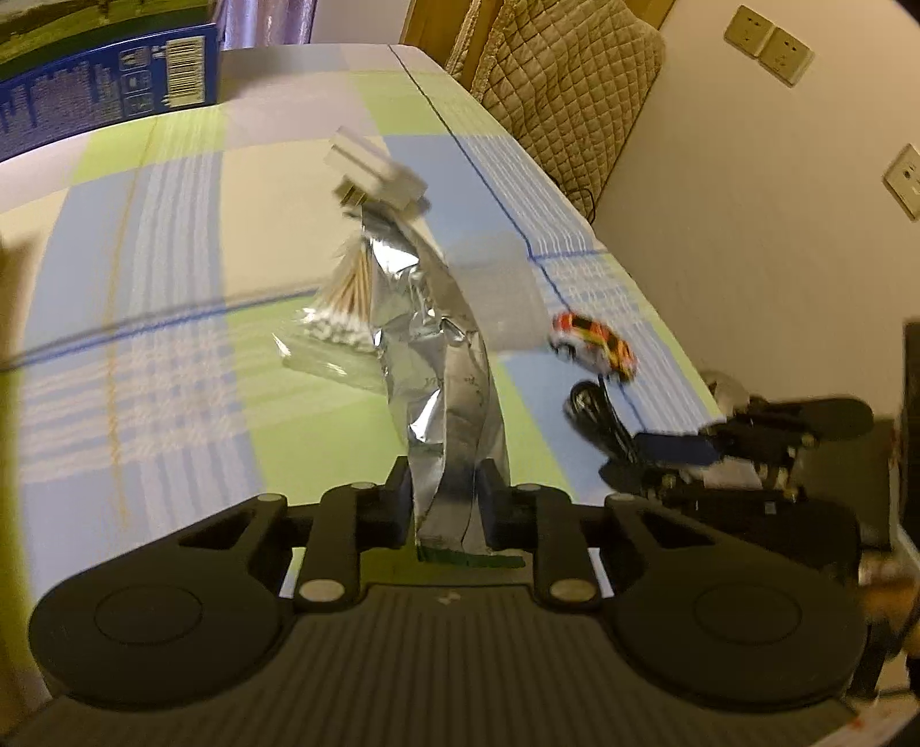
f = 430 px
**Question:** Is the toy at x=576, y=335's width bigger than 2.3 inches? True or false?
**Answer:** false

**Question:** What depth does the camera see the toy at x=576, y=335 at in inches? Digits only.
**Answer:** 10.4

